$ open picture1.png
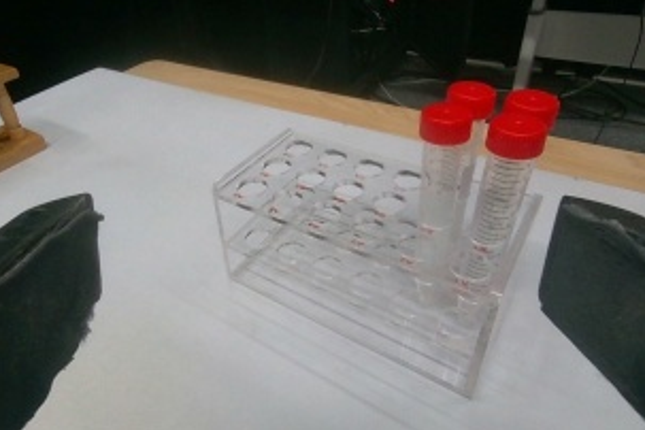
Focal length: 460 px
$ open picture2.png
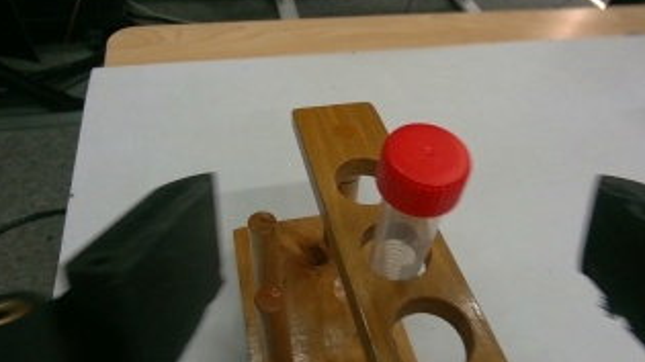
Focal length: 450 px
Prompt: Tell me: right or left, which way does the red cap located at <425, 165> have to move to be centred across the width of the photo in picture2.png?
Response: left

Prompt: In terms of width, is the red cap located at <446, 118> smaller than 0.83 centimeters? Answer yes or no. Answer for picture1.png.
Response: no

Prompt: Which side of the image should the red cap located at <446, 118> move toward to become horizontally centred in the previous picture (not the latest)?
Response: left

